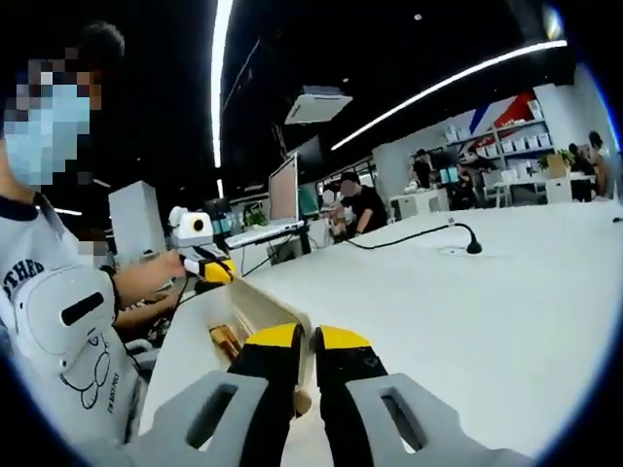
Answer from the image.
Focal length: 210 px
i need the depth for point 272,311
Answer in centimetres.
16.7 centimetres

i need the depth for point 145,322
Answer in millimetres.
584 millimetres

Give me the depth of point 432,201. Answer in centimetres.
316.3 centimetres

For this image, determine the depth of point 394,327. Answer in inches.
8.4 inches

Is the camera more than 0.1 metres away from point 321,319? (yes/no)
yes

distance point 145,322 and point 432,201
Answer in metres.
3.975 metres

